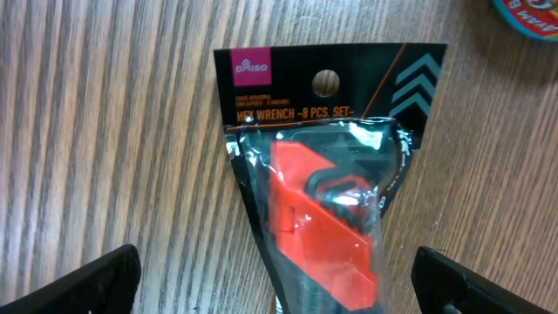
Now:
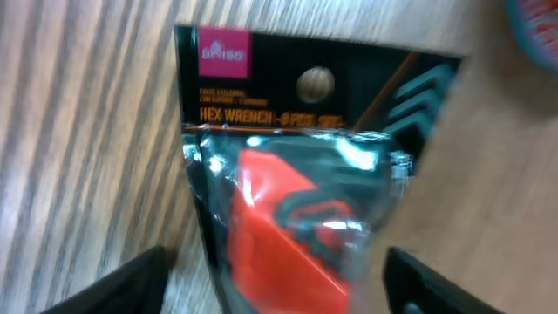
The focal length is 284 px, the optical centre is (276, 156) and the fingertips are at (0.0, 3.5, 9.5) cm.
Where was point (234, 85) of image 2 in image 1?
[261, 90]
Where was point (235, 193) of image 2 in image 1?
[271, 176]
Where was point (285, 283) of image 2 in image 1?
[319, 241]
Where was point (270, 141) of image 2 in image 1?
[295, 132]
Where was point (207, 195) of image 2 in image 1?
[249, 181]
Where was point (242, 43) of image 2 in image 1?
[266, 57]
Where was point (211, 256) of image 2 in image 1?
[256, 231]
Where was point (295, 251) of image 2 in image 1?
[325, 215]
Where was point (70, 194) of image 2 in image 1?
[142, 191]
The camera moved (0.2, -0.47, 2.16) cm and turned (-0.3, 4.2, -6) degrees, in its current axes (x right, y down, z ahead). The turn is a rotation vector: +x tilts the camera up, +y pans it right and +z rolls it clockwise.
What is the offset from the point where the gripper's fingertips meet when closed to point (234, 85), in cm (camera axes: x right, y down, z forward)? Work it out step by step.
Match in image 1: (261, 90)
Lens distortion: small
Corrected for the turn = (261, 90) rotated by (0.3, -4.2, 6) degrees = (247, 86)
Shift in x = 247 - 234 = 13 px
Pixels from centre = 247 - 276 = -29 px
Depth = (focal length × move right - pixels from centre × move ahead) / shift = (284 × 0.2 - (-29) × 2.16) / 13 = (56.8 - (-62.64)) / 13 = 119.44 / 13 = 9.2 cm
Right of the camera = (x - centre x) × depth / focal length = (234 - 276) × 9.2 / 284 = -1.4 cm
Down from the camera = (y - centre y) × depth / focal length = (85 - 156) × 9.2 / 284 = -2.3 cm
From the fingertips = (right, down, depth) - fingertips = (-1.4, -2.3, 9.2) - (0.0, 3.5, 9.5) = (-1.4, -5.8, -0.3) cm
Is that point where the fingertips would close? no
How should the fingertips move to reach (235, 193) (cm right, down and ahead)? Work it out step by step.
Match in image 1: (271, 176)
Lens distortion: small
Corrected for the turn = (271, 176) rotated by (0.3, -4.2, 6) degrees = (248, 173)
Shift in y = 173 - 193 = -20 px
Pixels from centre = 173 - 156 = 17 px
Depth = (focal length × move down - pixels from centre × move ahead) / shift = (284 × (-0.47) - 17 × 2.16) / (-20) = (-133.48 - 36.72) / (-20) = -170.2 / (-20) = 8.5 cm
Right of the camera = (x - centre x) × depth / focal length = (235 - 276) × 8.5 / 284 = -1.2 cm
Down from the camera = (y - centre y) × depth / focal length = (193 - 156) × 8.5 / 284 = 1.1 cm
From the fingertips = (right, down, depth) - fingertips = (-1.2, 1.1, 8.5) - (0.0, 3.5, 9.5) = (-1.2, -2.4, -1.0) cm
Is that point where the fingertips would close? no
